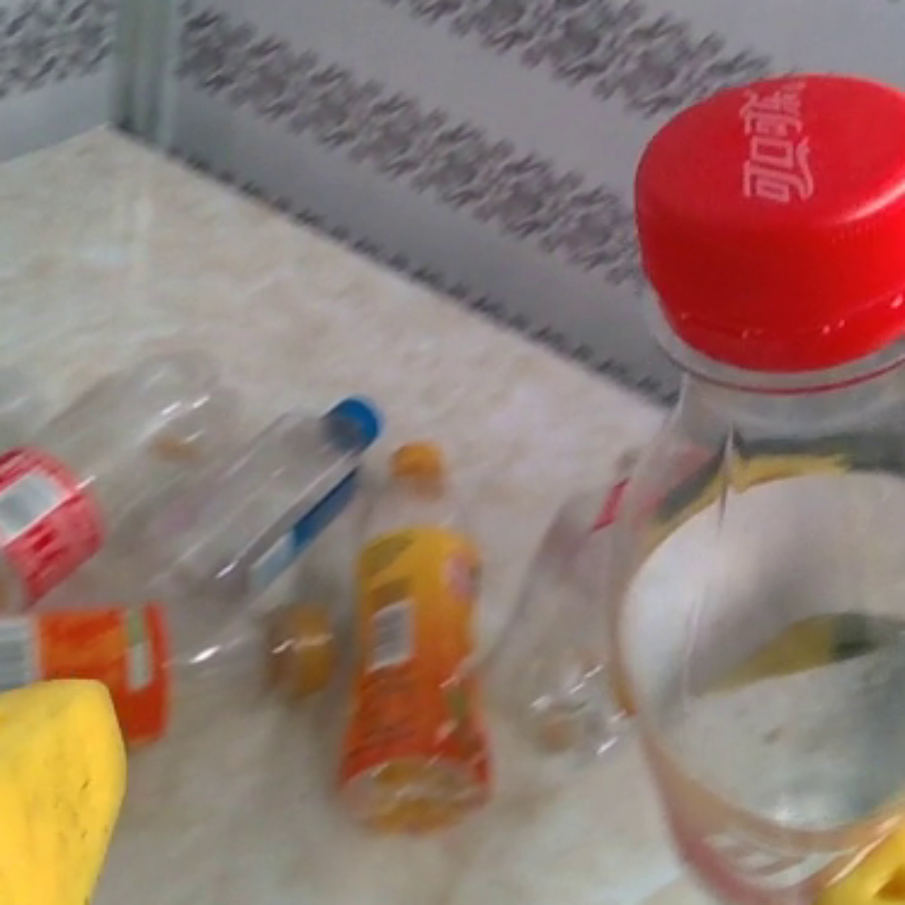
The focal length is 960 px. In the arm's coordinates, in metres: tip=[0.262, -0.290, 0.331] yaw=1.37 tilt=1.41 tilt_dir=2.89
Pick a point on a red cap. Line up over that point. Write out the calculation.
Red cap: at (792, 209)
Spot straight below the gripper: below the image
Error right in the image ≈ 0.010 m
Error up in the image ≈ 0.025 m
Image right, in the arm's axes = (cos(yaw), sin(yaw)) = (cos(1.37), sin(1.37)) = (0.199, 0.980)
Image up, in the arm's axes = (-sin(yaw), cos(yaw)) = (-0.980, 0.199)
Move = error right · image right + error up · image up = 0.010 · (0.199, 0.980) + 0.025 · (-0.980, 0.199) = (-0.023, 0.015) m
Goal = tip + move = (0.262, -0.290) + (-0.023, 0.015) = (0.239, -0.275) m
Distance to move = √((-0.023)² + 0.015²) = 0.027 m
Lined up before the move (within 0.02 m)? 0.027 ≥ 0.02, so no
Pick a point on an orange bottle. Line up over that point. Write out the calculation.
Orange bottle: at (411, 646)
Spot straight below the gripper: below the image
Error right in the image ≈ 0.023 m
Error up in the image ≈ 0.214 m
Image right, in the arm's axes = (cos(yaw), sin(yaw)) = (cos(1.37), sin(1.37)) = (0.199, 0.980)
Image up, in the arm's axes = (-sin(yaw), cos(yaw)) = (-0.980, 0.199)
Move = error right · image right + error up · image up = 0.023 · (0.199, 0.980) + 0.214 · (-0.980, 0.199) = (-0.205, 0.065) m
Goal = tip + move = (0.262, -0.290) + (-0.205, 0.065) = (0.057, -0.225) m
Distance to move = √((-0.205)² + 0.065²) = 0.215 m
Lined up before the move (within 0.02 m)? 0.215 ≥ 0.02, so no
